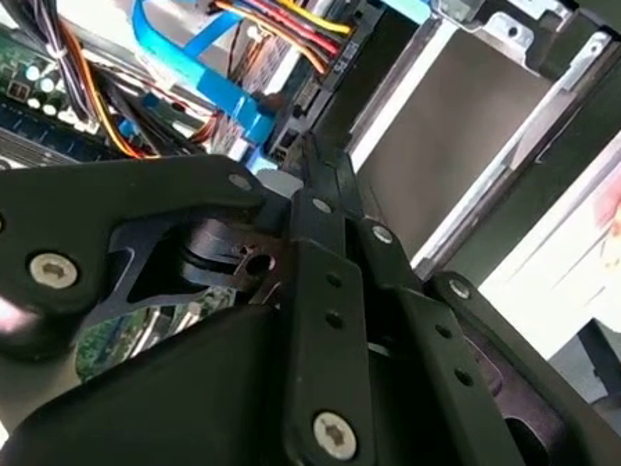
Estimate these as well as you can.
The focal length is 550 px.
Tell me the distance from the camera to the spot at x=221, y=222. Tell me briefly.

112 mm.

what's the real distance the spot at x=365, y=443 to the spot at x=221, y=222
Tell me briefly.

I'd say 57 mm.

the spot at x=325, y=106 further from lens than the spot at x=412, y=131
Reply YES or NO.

NO

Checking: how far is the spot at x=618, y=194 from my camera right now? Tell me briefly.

The depth is 413 mm.

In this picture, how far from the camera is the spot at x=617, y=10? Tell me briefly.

That's 162 mm.

